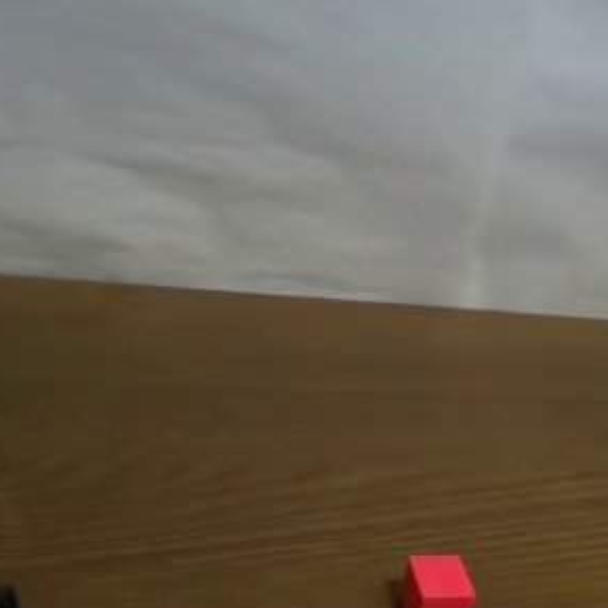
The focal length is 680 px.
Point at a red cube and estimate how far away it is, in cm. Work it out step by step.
Position in the image: (438, 590)
Endpoints: (402, 595), (474, 595)
Span in the image = 474 - 402 = 72 px
True span ≈ 3.4 cm
Depth = focal length · true span / span in the image = 680 · 3.4 / 72 = 32.1 cm
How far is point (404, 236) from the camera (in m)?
0.64
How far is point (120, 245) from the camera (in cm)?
60.2
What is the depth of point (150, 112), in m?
0.55
